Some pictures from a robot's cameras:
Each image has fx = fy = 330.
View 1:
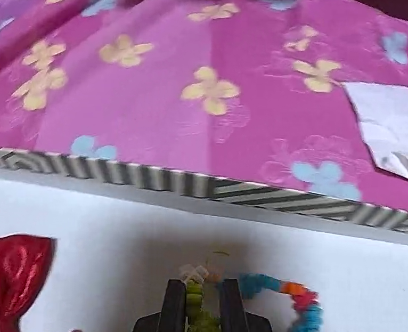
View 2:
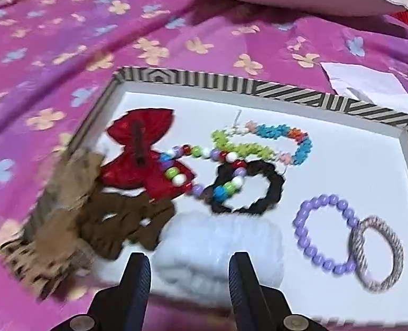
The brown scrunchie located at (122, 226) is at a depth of 22.7 cm.
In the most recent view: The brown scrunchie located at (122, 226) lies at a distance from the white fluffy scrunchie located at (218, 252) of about 7.6 cm.
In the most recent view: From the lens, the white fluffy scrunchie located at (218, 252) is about 19.3 cm away.
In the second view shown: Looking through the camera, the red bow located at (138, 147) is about 28.1 cm away.
